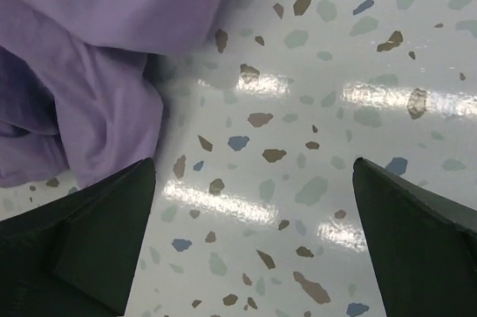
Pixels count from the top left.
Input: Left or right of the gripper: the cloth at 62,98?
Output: I'd say left.
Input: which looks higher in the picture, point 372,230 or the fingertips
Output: The fingertips are higher in the picture.
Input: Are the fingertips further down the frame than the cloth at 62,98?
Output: Yes.
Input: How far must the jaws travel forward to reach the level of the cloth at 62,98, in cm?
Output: About 11.8 centimeters, forward only.
